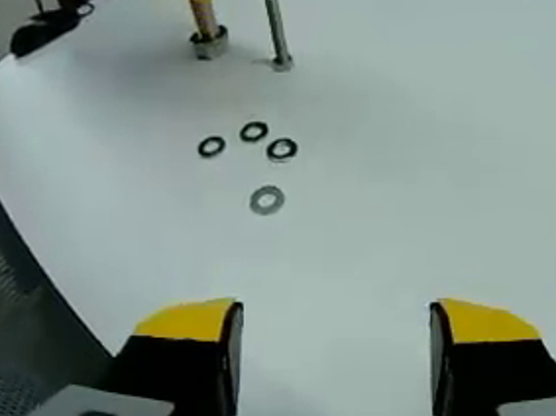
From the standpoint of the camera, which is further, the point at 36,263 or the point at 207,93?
the point at 207,93

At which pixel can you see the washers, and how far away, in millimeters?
(268, 199), 232 millimeters

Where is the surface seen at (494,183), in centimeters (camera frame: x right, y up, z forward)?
(11.7, 1.0, 20.5)

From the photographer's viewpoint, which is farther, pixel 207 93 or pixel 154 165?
pixel 207 93

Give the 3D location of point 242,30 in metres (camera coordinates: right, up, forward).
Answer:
(-0.036, 0.168, 0.368)

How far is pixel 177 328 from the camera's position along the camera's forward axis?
101 millimetres

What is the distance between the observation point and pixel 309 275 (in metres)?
0.198

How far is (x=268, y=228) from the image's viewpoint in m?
0.220

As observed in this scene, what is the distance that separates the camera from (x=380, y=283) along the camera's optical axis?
187mm

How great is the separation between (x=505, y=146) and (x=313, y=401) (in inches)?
6.98

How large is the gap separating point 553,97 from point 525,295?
0.512ft

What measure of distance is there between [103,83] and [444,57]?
308mm

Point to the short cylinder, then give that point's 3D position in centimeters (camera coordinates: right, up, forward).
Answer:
(209, 42), at (-6.1, 14.1, 33.3)

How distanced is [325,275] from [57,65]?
403 mm

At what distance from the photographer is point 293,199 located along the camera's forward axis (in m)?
0.230

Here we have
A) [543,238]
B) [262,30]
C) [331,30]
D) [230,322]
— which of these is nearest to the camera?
[230,322]

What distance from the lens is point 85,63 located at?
0.398 meters

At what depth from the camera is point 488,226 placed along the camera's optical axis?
0.625 ft

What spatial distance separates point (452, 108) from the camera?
9.75 inches

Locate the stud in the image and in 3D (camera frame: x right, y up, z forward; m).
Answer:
(279, 32), at (0.000, 0.130, 0.290)
